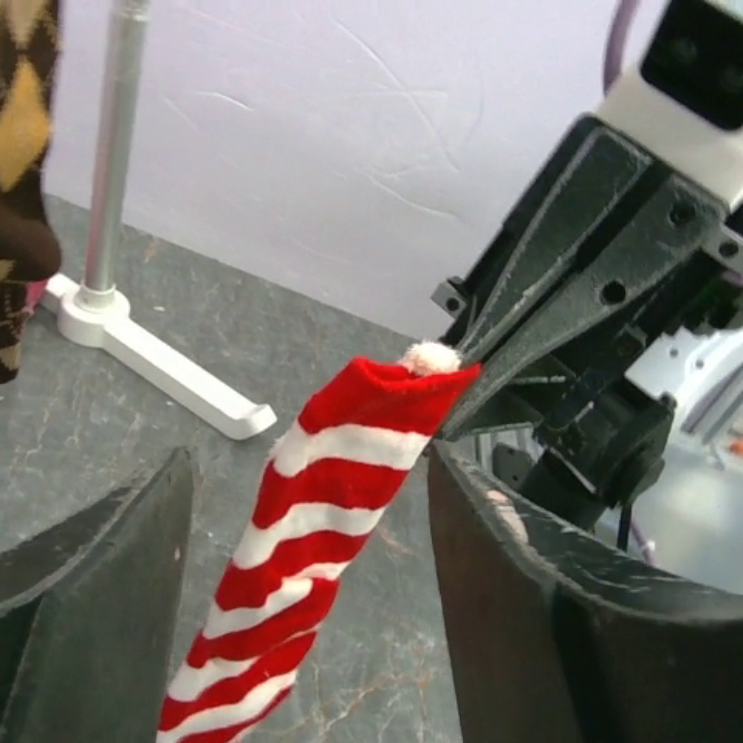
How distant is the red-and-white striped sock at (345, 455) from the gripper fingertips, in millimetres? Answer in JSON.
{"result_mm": 25}

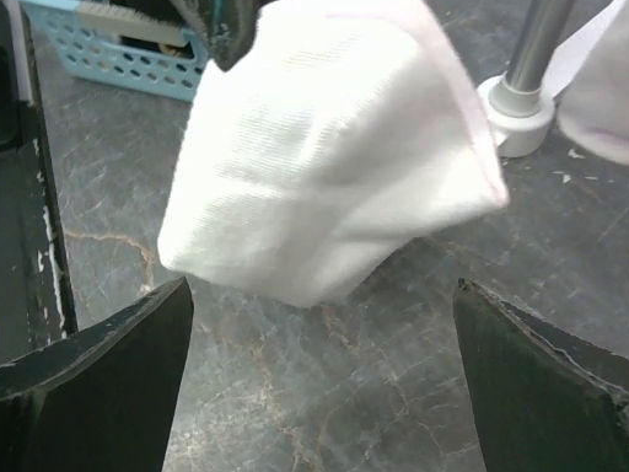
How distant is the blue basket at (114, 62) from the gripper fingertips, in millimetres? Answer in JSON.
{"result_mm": 330}

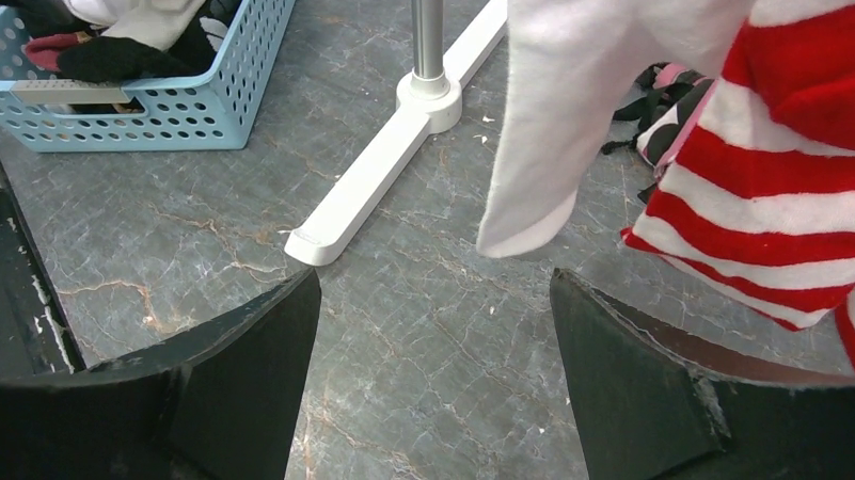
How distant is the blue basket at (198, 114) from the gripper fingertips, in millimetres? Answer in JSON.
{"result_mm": 300}

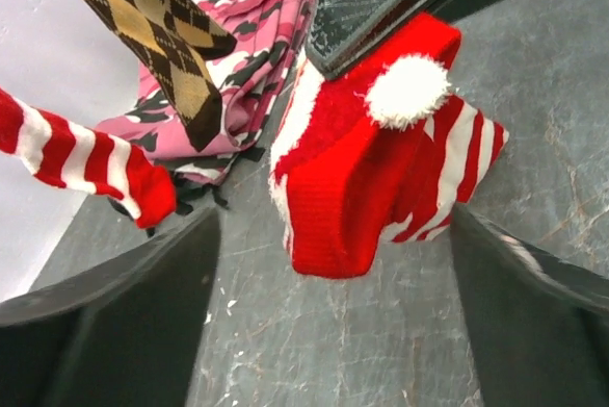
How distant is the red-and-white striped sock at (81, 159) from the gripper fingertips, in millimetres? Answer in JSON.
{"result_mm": 158}

